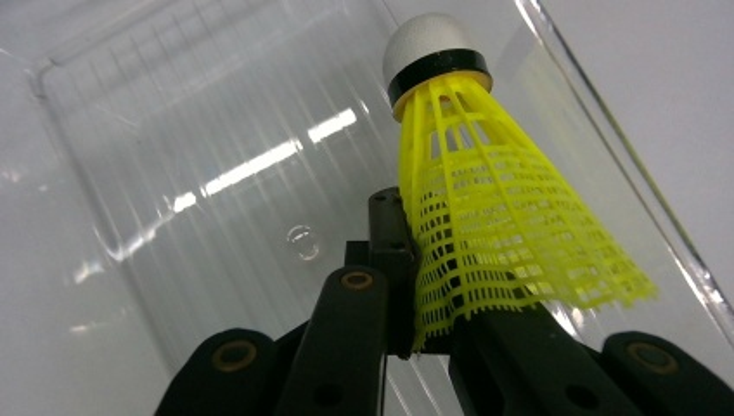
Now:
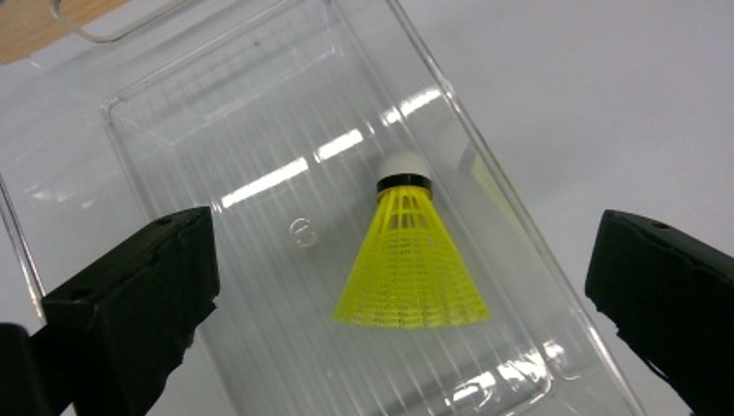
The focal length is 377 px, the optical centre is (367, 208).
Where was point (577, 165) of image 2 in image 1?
[660, 152]
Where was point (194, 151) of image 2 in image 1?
[156, 133]
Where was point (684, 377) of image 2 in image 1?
on the gripper
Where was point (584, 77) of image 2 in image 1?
[669, 36]
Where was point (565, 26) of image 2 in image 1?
out of view
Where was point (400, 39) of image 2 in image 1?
out of view
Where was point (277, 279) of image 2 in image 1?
[269, 303]
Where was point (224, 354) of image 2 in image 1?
hidden
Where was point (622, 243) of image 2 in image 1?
on the gripper
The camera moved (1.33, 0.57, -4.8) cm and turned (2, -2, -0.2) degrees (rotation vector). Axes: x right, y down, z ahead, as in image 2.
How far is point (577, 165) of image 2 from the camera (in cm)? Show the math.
Match in image 1: (660, 152)
Lens distortion: small
Without the rotation = (660, 152) rotated by (-2, 2, 0.2) degrees = (680, 165)
Disparity in x = 680 - 577 = 103 px
Pixels from centre = 680 - 367 = 313 px
Depth = (focal length * move right - pixels from centre * move ahead) / disparity = (377 * 1.33 - 313 * (-4.8)) / 103 = (501.41 - (-1502.4)) / 103 = 2003.81 / 103 = 19.5 cm
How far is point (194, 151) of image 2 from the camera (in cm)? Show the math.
Match in image 1: (156, 133)
Lens distortion: small
Without the rotation = (156, 133) rotated by (-2, 2, 0.2) degrees = (174, 147)
Disparity in x = 174 - 194 = -20 px
Pixels from centre = 174 - 367 = -193 px
Depth = (focal length * move right - pixels from centre * move ahead) / disparity = (377 * 1.33 - (-193) * (-4.8)) / (-20) = (501.41 - 926.4) / (-20) = -424.99 / (-20) = 21.2 cm
